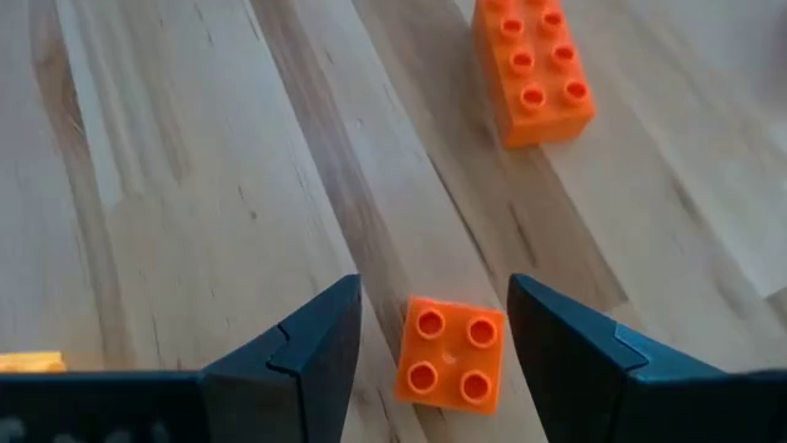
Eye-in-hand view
Getting the TCP in line with the small square orange block @ 449,352 takes zero inches to the right and one inch down.
On the wrist cam picture, the longer orange block @ 531,64 is away from where the fingers aim, vertically, by two inches up.
Relative to the camera, the longer orange block @ 531,64 sits at a depth of six inches.
The camera sees the small square orange block @ 449,352 at a depth of five inches.
